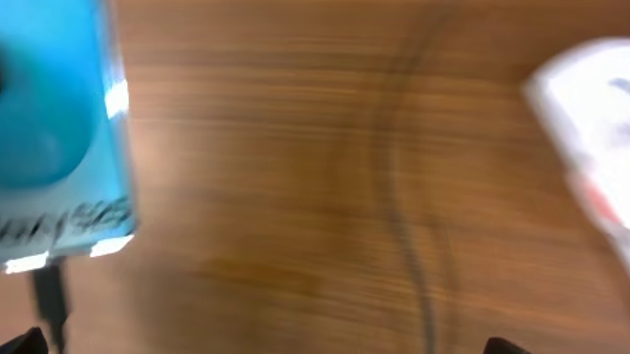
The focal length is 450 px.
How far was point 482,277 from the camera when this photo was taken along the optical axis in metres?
0.29

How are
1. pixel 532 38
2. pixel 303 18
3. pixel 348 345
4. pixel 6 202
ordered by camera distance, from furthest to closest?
pixel 303 18, pixel 532 38, pixel 348 345, pixel 6 202

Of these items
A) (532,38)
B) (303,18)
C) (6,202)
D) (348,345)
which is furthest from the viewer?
(303,18)

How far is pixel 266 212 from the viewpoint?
1.022 feet

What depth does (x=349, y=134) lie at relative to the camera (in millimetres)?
315

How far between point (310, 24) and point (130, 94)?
0.488ft

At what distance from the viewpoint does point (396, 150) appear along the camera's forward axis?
1.015ft

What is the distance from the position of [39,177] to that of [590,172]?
0.844ft

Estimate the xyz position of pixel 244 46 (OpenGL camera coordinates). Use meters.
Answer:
(-0.054, 0.098, -0.337)

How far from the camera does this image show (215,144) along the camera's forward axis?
0.33m

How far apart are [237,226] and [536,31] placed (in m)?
0.24

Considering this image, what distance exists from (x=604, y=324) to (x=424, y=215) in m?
0.12

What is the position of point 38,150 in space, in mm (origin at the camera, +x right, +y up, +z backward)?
(-93, 9, -141)

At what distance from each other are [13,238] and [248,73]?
22.4 centimetres

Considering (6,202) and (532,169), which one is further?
(532,169)

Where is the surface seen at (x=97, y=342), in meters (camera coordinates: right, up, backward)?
(-0.159, -0.121, -0.308)

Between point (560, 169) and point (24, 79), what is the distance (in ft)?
0.96

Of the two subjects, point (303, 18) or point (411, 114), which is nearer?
point (411, 114)

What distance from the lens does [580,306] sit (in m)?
0.28

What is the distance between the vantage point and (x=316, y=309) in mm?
295

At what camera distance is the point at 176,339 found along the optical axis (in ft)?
0.99

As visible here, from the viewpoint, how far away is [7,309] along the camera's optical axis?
0.32 metres
